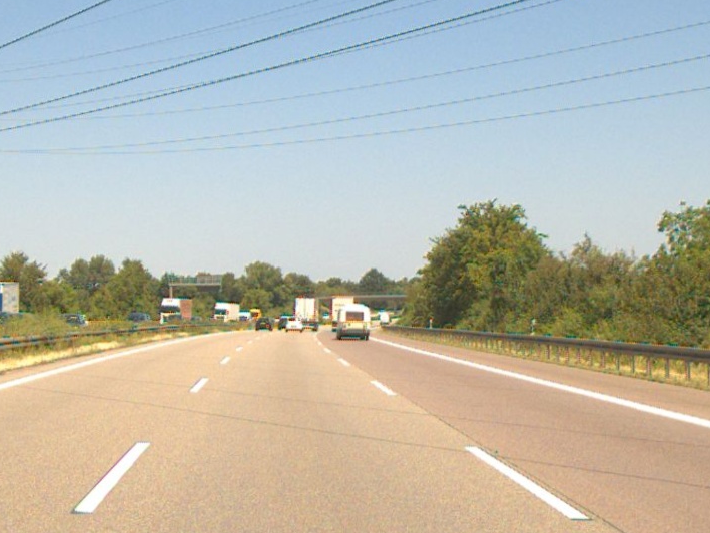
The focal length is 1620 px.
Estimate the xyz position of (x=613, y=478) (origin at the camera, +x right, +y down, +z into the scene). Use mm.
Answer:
(2414, 1892, 15213)

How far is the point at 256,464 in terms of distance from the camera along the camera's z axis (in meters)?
16.2

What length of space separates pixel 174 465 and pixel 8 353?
30767 mm

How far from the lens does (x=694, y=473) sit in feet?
51.3

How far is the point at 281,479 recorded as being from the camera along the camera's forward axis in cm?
1484

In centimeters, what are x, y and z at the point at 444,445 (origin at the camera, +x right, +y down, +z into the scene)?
(102, 197, 1861)

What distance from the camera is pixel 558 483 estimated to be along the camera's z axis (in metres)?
14.6

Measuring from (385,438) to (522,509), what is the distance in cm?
730

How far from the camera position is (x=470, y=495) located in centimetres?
1375

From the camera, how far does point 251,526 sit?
37.9 ft

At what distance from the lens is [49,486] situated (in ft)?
45.9

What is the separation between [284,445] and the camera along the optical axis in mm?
18422

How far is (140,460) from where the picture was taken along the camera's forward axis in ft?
54.2

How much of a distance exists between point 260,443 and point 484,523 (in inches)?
291

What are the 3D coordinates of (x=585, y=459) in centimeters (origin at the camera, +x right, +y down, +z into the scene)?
(241, 192, 1695)
